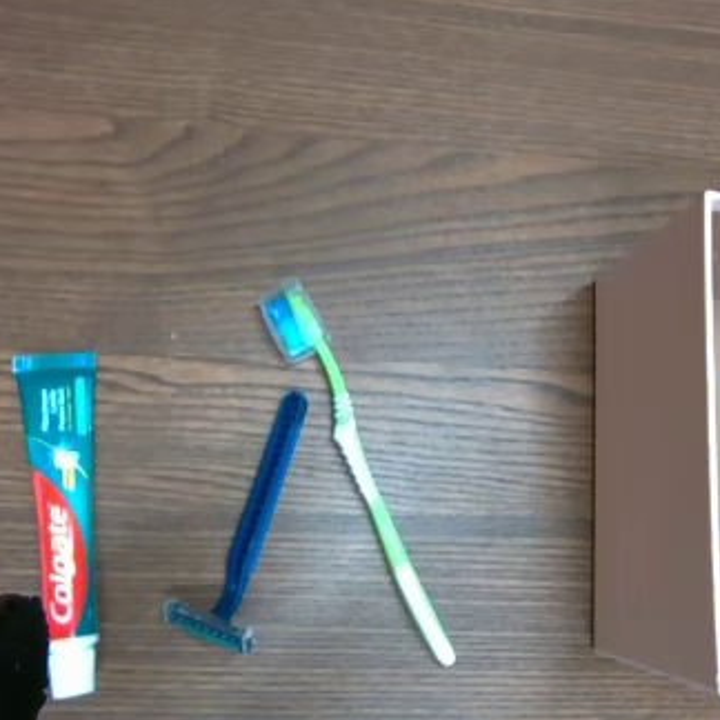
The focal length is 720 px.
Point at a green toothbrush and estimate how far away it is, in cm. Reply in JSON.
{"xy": [287, 310], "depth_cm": 33.8}
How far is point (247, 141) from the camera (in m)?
0.367
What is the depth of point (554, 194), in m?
0.387
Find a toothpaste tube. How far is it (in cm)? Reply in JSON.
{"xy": [56, 376], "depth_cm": 32.0}
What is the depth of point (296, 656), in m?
0.317
